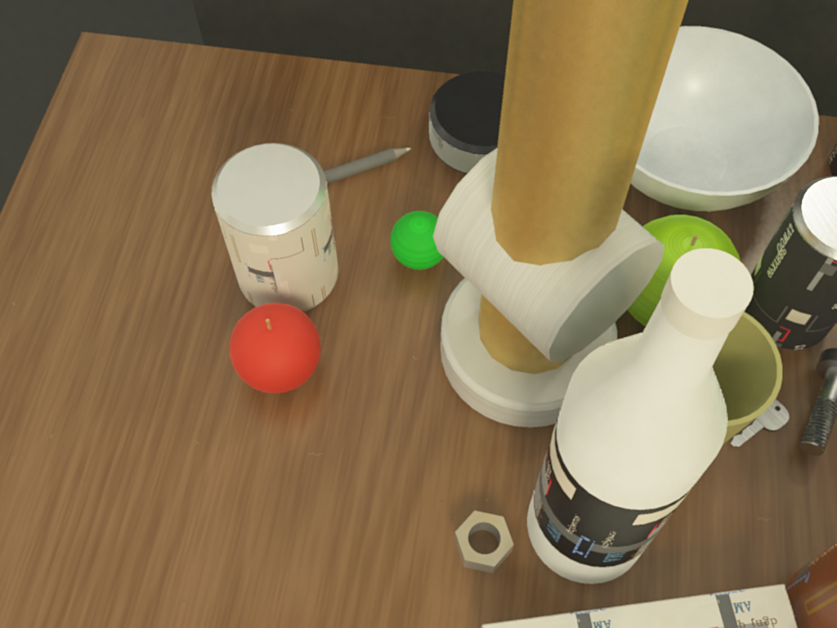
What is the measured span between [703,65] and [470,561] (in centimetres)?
43.9

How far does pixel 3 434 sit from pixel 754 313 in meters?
0.524

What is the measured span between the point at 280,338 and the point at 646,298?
244 millimetres

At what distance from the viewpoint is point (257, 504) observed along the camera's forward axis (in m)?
0.618

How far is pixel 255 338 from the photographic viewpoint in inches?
24.23

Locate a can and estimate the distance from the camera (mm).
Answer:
[277,225], 593 mm

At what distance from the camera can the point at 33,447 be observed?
0.637 metres

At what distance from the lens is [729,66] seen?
75.2cm

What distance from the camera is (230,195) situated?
1.983ft

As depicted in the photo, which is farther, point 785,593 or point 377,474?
point 377,474

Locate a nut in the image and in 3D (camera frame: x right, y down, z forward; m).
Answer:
(490, 526), at (0.045, 0.134, 0.599)

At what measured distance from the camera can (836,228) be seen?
57.7cm

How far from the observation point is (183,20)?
1.987 m

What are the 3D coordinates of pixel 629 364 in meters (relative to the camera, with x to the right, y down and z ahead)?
(0.091, 0.022, 0.407)

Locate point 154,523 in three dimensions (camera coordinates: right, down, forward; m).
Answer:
(-0.170, 0.136, 0.612)

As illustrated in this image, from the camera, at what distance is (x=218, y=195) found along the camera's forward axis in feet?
1.983

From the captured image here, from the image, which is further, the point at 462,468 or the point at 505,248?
the point at 462,468

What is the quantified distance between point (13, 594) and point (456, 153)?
43.4 cm

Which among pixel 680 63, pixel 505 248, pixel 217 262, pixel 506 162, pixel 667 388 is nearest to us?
pixel 667 388
